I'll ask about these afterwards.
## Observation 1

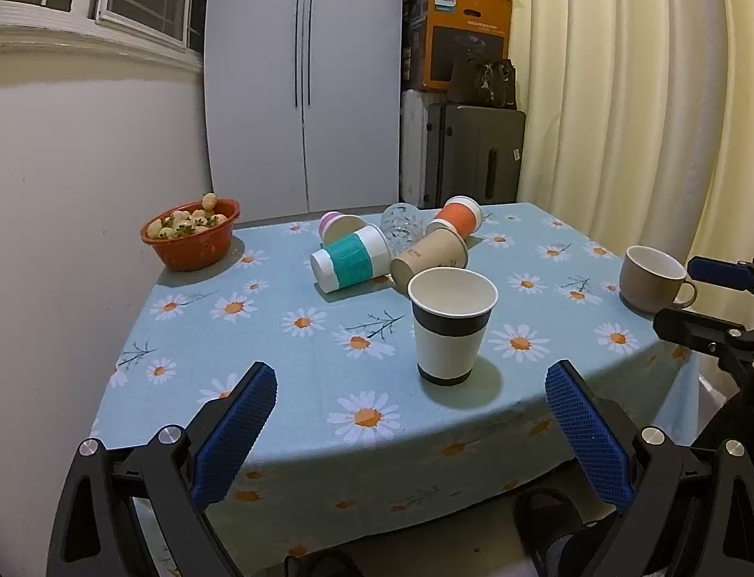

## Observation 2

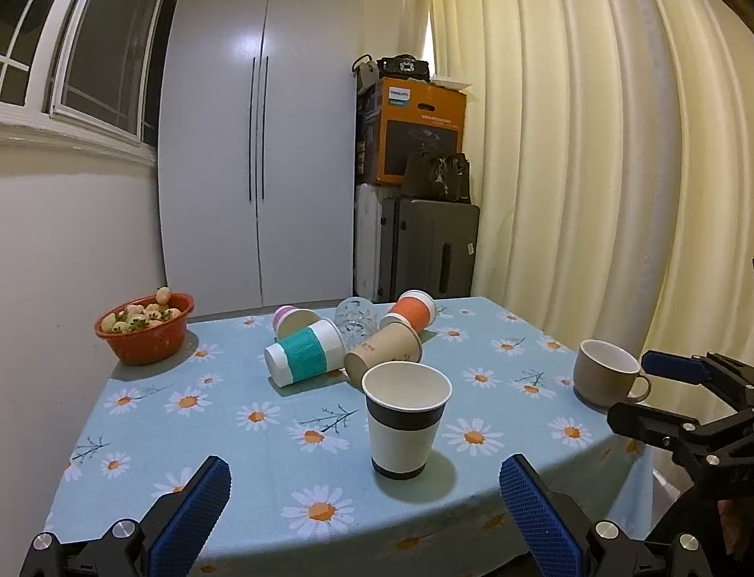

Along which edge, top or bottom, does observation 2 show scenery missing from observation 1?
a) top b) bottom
a) top
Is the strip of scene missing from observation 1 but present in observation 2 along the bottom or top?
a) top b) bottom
a) top
